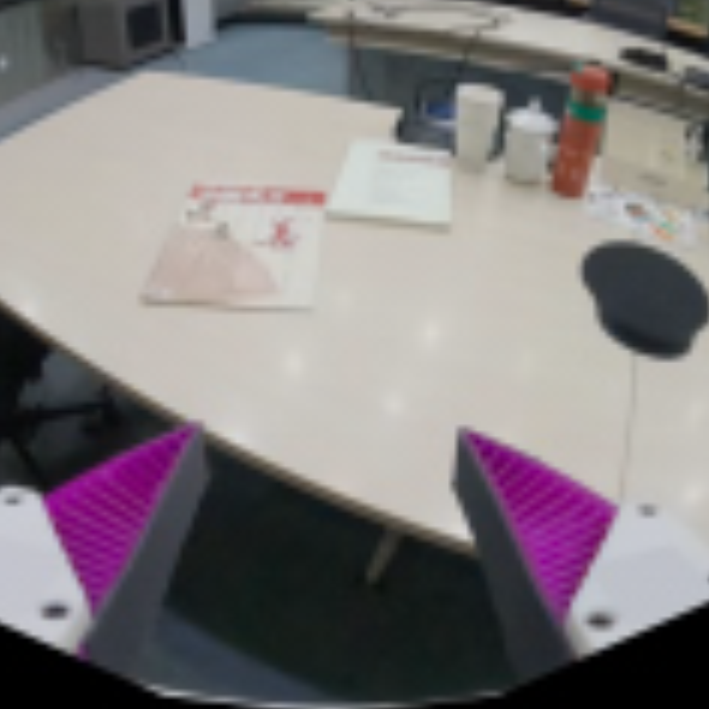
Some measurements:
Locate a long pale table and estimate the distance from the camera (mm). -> (321, 321), 600 mm
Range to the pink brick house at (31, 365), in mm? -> I can't tell, because I don't see any pink brick house.
